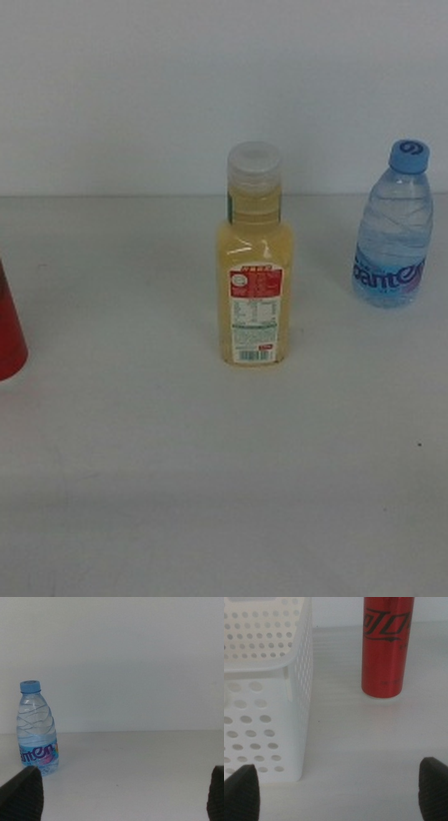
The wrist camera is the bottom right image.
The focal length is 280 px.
Operator: What distance along the pointing axis separates the jaws from the red soda can near (387, 646)?
a) 0.131 m b) 0.225 m c) 0.388 m
Robot: b
Operator: Please tell me how far I should go up or down in the gripper's own frame to center on the red soda can near (387, 646).
a) 0.023 m up b) 0.023 m down
Robot: a
Operator: Determine how far the end effector tips are from the white perforated dustbin near (258, 721).
a) 0.070 m b) 0.119 m
Robot: b
